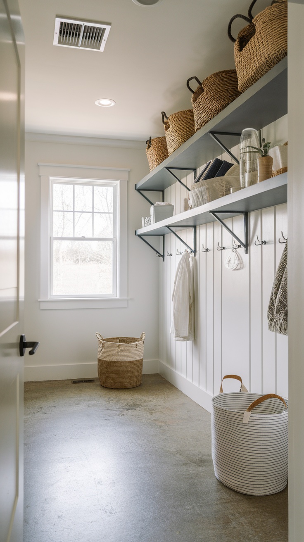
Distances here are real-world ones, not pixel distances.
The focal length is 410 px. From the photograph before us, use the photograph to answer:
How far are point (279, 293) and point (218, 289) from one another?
117 cm

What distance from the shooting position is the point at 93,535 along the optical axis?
1.69m

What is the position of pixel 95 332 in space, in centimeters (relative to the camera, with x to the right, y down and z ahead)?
(-60, 65, 434)

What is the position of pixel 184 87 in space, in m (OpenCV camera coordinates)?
(0.24, -1.37, 3.04)

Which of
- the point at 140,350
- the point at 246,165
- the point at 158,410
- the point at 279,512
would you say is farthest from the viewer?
the point at 140,350

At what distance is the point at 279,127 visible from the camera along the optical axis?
2.29 metres

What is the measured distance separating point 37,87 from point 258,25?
186cm

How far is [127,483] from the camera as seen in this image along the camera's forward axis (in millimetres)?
2119

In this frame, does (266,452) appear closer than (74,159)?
Yes

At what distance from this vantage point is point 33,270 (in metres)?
4.18

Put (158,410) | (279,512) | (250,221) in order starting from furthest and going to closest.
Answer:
(158,410) > (250,221) > (279,512)

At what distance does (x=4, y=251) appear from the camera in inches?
40.1

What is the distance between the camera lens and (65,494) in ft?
6.64

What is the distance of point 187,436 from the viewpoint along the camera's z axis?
8.90ft

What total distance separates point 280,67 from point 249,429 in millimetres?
1650

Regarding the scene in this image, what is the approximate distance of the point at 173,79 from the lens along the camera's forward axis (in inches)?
114

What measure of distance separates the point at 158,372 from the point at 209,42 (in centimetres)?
324

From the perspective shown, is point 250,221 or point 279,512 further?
point 250,221

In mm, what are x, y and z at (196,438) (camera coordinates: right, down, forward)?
(294, 1103, 2682)

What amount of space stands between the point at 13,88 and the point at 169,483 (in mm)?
1943

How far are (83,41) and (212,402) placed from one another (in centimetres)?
222

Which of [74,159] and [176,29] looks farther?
[74,159]

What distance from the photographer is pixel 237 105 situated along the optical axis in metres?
2.16
